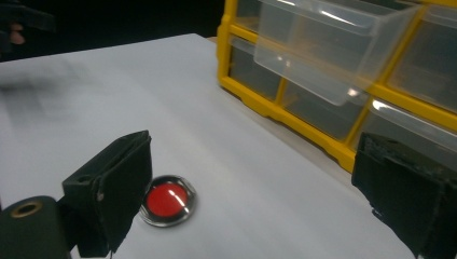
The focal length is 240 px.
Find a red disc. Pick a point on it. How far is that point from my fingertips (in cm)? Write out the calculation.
Where the fingertips would meet: at (246, 142), depth ≈ 11.2 cm
Red disc: at (167, 196), depth ≈ 24.9 cm
Forward = object depth − fingertip depth = 24.9 − 11.2 = 13.7 cm
Right of the fingertips ≈ -7.3 cm
Down from the fingertips ≈ 6.6 cm
Distance = √(forward² + right² + down²) = √(13.7² + (-7.3)² + 6.6²) = 16.9 cm
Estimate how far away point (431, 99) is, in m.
0.23
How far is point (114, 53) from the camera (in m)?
0.53
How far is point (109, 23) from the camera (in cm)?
59.1
